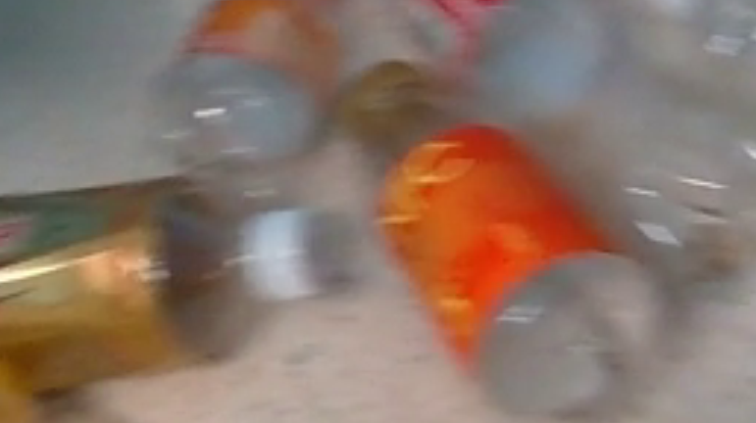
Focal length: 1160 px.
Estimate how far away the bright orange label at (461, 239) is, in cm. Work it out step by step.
Physical size: about 5.1 cm
Edges: (412, 278), (546, 173)
Size in the image = sqrt((546 - 412)^2 + (278 - 173)^2) = 170 px
Depth = focal length * physical size / size in the image = 1160 * 5.1 / 170 = 34.8 cm
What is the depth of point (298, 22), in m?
0.459
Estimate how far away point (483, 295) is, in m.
0.313
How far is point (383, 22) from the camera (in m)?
0.510
